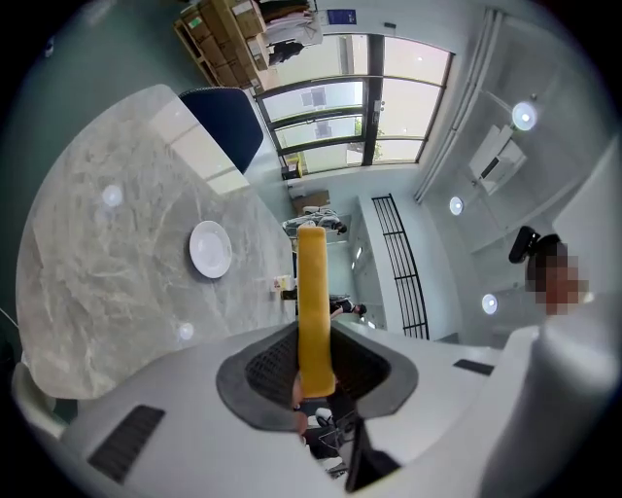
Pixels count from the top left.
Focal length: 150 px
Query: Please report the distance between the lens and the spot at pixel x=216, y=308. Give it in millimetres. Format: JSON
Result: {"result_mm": 345}
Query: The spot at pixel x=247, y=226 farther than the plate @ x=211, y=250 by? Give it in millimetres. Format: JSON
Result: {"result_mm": 195}
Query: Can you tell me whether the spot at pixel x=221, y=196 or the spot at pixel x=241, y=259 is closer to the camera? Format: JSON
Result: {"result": "spot at pixel x=221, y=196"}
